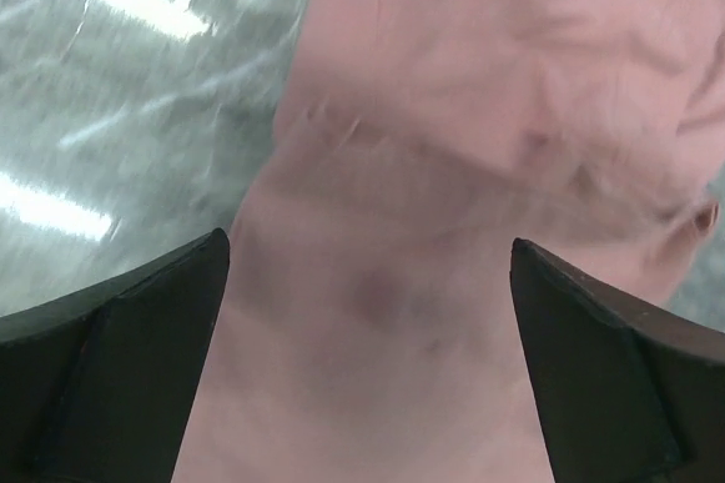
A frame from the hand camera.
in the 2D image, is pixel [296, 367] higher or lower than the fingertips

Lower.

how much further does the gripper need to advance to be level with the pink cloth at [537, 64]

4.3 inches.

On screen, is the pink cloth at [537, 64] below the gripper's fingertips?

No.

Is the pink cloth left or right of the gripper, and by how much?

2.9 inches right.

